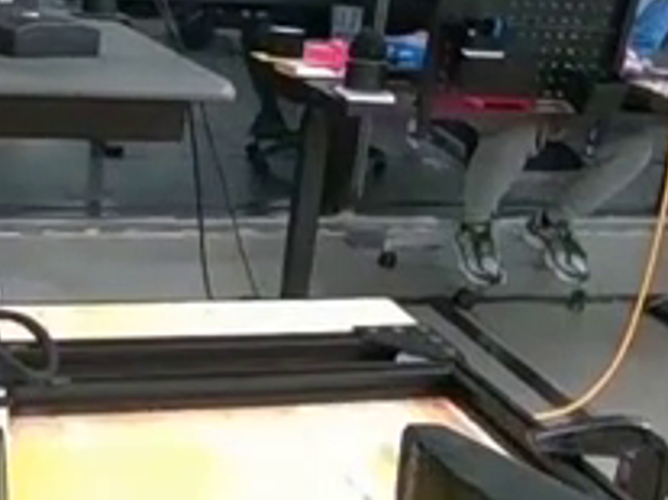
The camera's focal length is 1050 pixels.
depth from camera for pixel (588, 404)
It's roughly 3.030 metres from the lens.
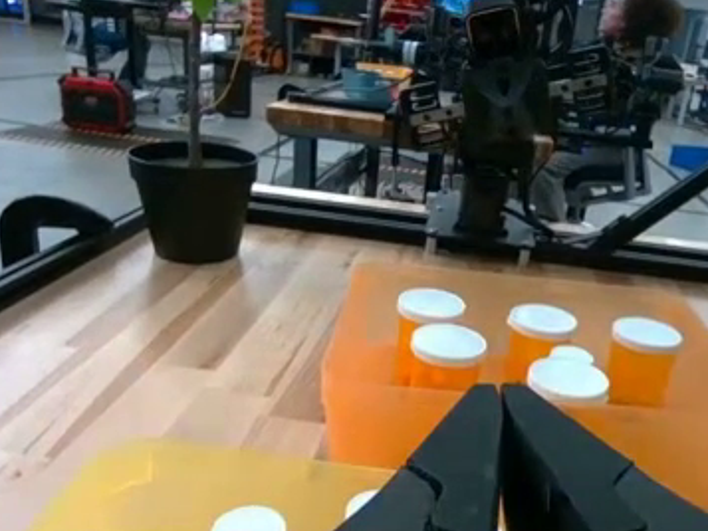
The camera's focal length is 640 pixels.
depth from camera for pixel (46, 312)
It's roughly 0.551 metres from the lens.
